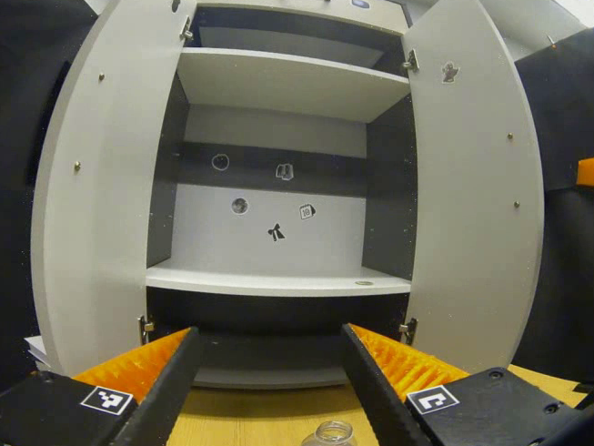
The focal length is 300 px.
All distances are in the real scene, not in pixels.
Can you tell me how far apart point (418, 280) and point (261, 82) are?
520 millimetres

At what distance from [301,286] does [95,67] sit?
16.66 inches

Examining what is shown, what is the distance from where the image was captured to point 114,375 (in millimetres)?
84

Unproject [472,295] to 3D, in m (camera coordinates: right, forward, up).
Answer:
(0.240, 0.334, -0.115)

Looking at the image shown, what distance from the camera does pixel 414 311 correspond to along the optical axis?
462 millimetres

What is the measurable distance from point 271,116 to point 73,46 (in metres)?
0.845

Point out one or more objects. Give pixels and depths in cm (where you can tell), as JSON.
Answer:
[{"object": "worktop", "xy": [236, 443]}, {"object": "cabinet", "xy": [282, 170], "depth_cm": 67.4}]

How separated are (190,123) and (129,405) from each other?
27.21 inches

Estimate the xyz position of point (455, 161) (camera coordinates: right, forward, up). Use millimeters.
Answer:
(241, 383, 99)

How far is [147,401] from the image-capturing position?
0.072 m

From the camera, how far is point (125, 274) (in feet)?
0.958

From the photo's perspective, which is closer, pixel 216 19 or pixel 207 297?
pixel 216 19

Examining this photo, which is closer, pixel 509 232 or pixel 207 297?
pixel 509 232

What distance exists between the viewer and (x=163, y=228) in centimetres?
53.8

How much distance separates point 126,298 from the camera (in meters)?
0.297

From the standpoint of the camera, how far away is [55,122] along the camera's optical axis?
0.452ft

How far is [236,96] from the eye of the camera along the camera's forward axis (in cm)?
58.8

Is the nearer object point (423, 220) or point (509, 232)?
point (509, 232)
